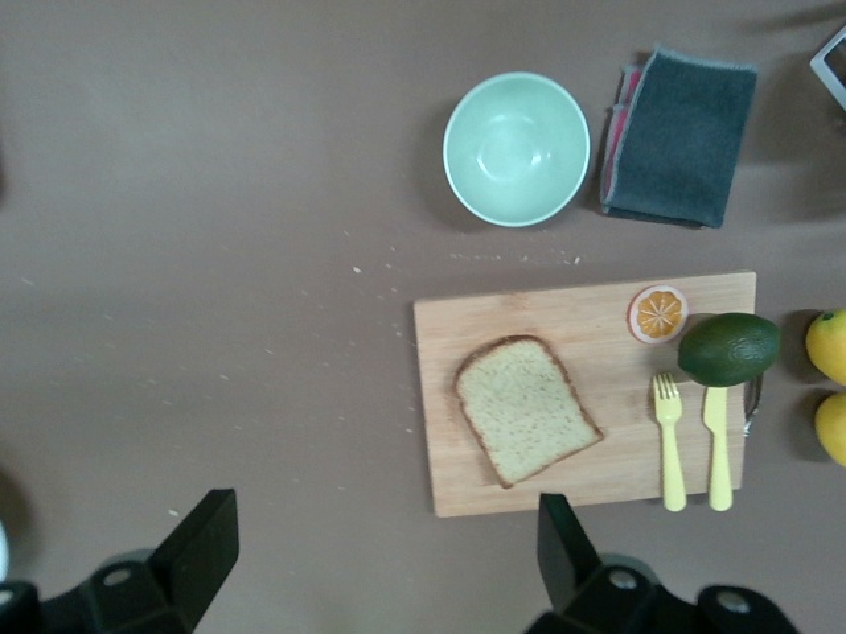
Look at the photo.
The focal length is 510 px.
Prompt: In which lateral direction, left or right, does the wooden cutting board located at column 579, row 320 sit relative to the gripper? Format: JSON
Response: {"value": "right"}

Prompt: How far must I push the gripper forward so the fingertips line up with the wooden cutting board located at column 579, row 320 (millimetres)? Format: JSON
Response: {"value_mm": 331}

